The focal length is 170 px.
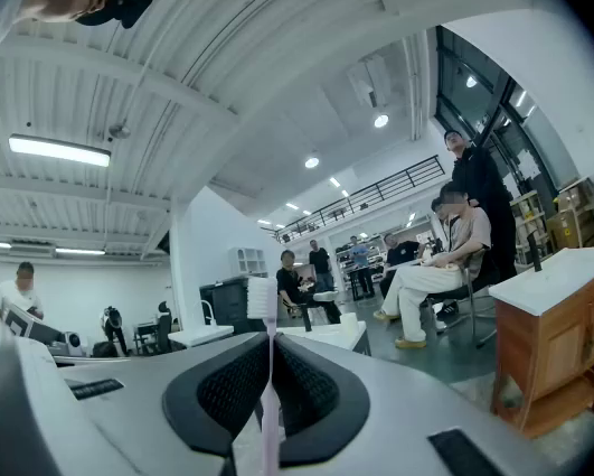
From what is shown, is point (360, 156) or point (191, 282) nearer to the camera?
point (191, 282)

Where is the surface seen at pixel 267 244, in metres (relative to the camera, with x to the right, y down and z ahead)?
(-0.849, 0.196, 4.892)

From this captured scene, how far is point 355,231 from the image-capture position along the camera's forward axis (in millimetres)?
6616

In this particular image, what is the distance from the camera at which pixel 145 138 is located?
1.263m

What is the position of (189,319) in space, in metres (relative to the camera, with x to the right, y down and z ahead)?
(-1.316, 1.020, 1.714)

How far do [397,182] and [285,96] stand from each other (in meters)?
6.031

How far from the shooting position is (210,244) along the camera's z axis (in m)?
3.242

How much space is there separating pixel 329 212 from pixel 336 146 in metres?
2.757

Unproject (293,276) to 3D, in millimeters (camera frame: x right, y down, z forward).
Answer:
(-44, 557, 2439)

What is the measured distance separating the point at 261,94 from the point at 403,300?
7.120ft

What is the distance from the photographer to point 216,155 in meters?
1.660

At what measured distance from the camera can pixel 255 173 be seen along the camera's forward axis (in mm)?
6648

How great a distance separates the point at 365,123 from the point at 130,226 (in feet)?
25.274

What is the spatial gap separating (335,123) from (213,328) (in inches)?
264.28

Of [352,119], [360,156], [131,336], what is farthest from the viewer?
[360,156]

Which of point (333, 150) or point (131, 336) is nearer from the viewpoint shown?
point (131, 336)

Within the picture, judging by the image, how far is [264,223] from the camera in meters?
8.154

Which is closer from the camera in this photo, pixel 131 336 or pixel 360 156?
pixel 131 336

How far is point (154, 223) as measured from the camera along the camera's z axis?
106.80 inches

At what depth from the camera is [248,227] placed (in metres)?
4.505

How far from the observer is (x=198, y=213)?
127.91 inches

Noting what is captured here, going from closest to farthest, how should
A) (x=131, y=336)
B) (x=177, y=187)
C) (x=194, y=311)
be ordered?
1. (x=194, y=311)
2. (x=177, y=187)
3. (x=131, y=336)

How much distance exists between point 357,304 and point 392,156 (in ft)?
19.163
